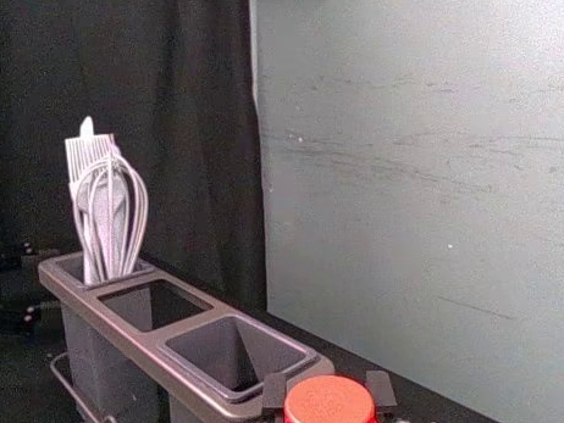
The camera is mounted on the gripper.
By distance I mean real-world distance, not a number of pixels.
Going straight from pixel (414, 252) to pixel (62, 396) covers 546 millimetres.
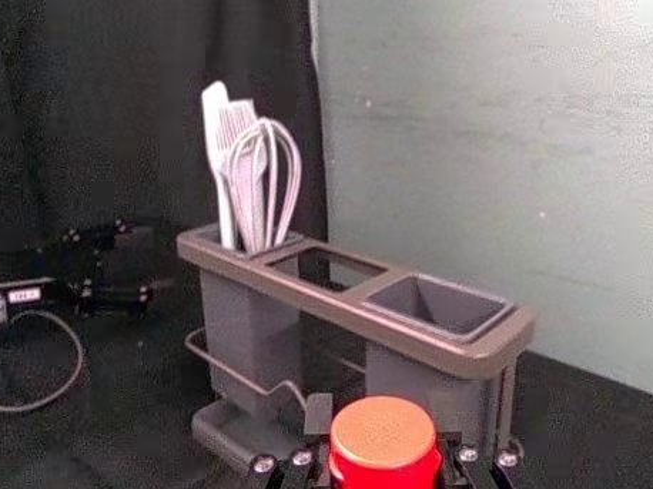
Going straight from pixel (22, 474) to pixel (603, 83) covers 731 millimetres.
